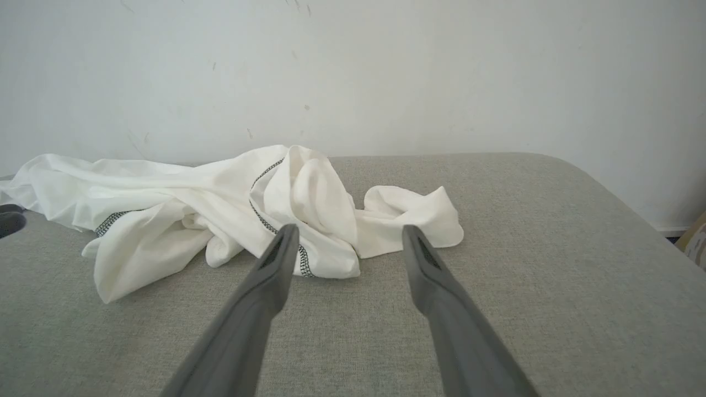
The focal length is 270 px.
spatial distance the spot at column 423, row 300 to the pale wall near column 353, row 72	44 cm.
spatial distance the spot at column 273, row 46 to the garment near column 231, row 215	33 cm.
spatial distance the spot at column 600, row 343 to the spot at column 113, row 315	35 cm.
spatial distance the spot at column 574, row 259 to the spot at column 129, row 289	37 cm.
